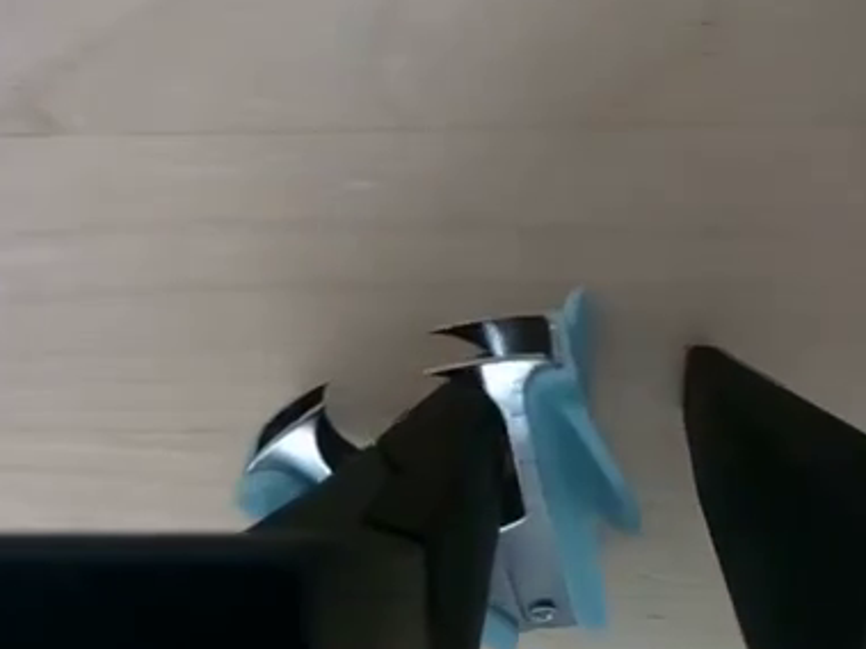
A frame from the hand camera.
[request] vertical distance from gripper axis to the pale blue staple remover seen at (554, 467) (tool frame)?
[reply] 1.0cm down
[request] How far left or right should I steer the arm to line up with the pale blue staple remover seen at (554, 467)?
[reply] 0.6cm left
